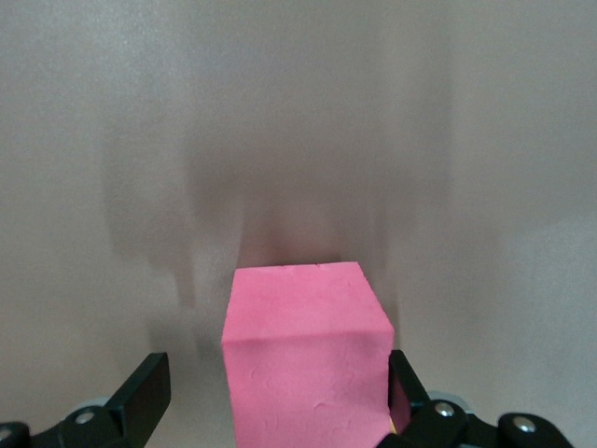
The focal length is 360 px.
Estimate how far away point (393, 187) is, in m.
0.170
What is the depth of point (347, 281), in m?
0.155
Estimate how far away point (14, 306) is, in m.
0.163
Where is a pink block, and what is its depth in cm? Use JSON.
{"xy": [308, 340], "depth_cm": 12.3}
